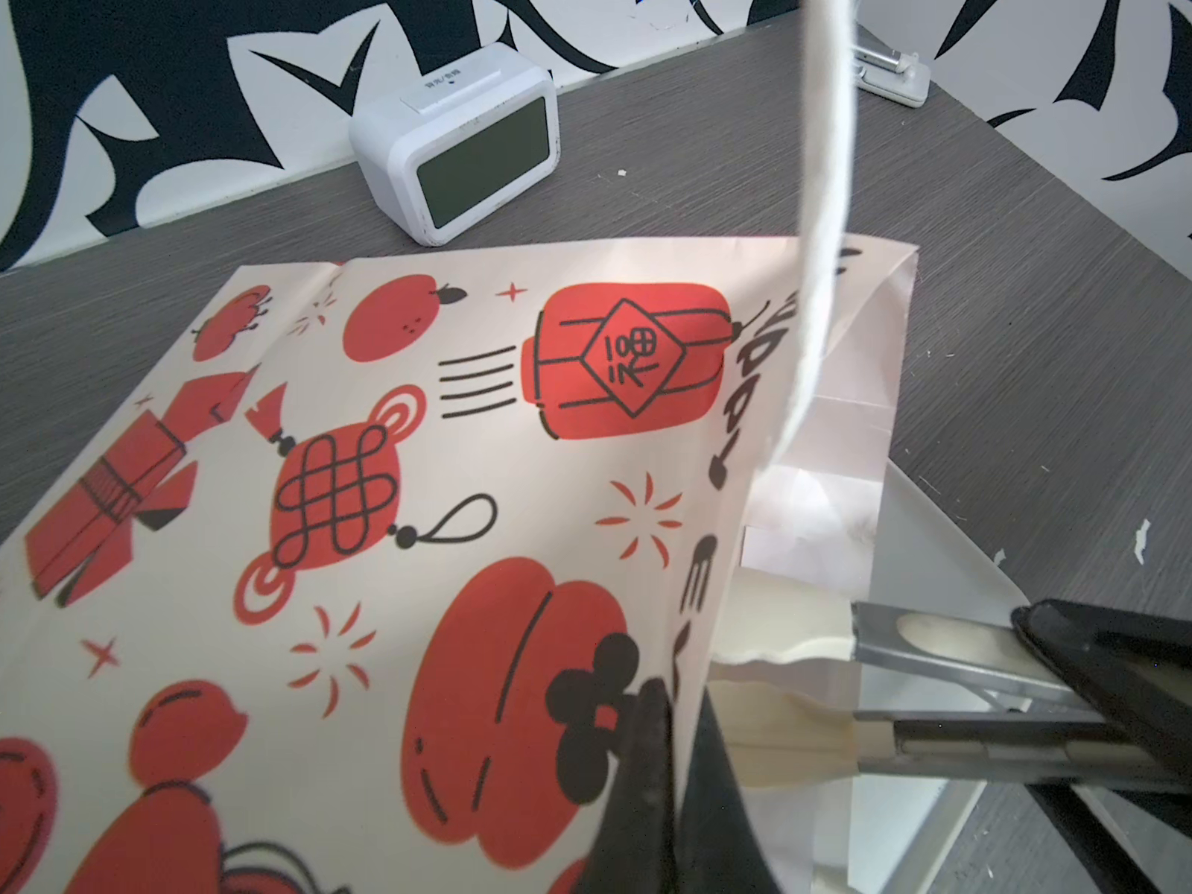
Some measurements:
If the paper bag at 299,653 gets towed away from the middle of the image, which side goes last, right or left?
right
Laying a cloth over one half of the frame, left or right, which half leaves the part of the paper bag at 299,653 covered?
left
